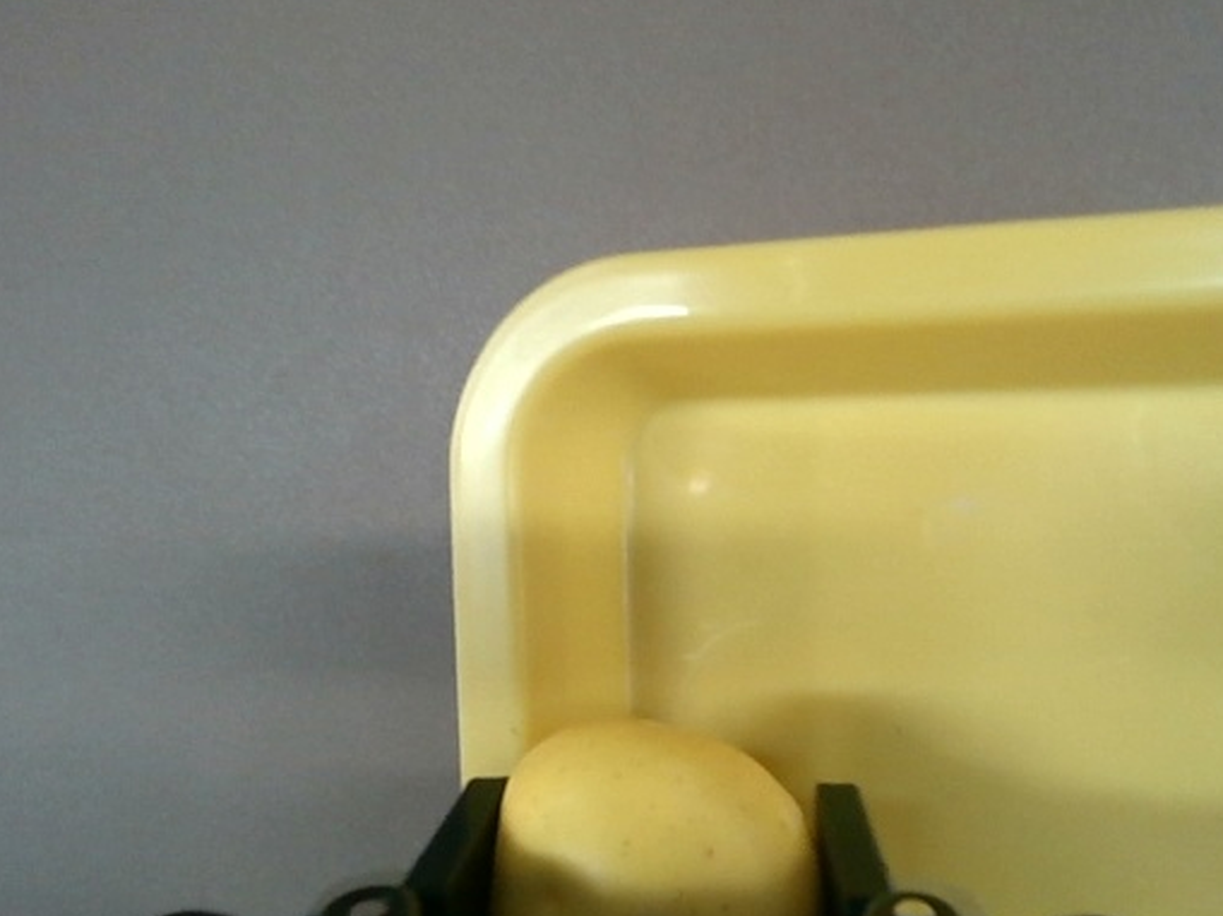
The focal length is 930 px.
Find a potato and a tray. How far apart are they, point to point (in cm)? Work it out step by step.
Potato: pixel (654, 890), depth ≈ 12.4 cm
Tray: pixel (1065, 532), depth ≈ 17.3 cm
Gap in the image plane ≈ 8.7 cm
Depth gap = 17.3 - 12.4 = 4.9 cm
Distance = sqrt(gap in the image plane^2 + depth gap^2) = sqrt(8.7^2 + 4.9^2) = 10.0 cm
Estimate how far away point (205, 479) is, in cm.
23.8
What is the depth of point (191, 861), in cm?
24.6
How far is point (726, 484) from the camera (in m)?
0.194
